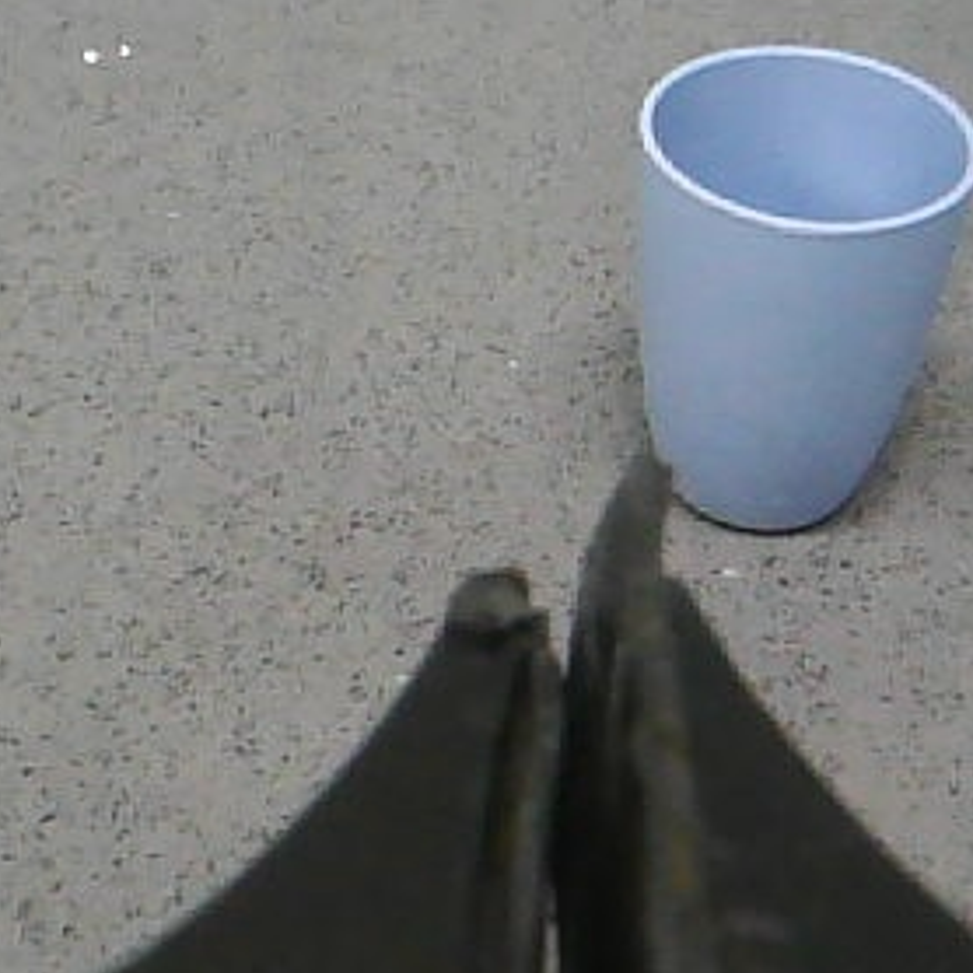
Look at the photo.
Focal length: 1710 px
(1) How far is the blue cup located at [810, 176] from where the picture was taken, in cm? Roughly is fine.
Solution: 44 centimetres.
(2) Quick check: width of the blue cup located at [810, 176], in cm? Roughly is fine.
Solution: 7 centimetres.
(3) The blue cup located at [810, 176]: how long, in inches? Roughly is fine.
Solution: 5 inches.
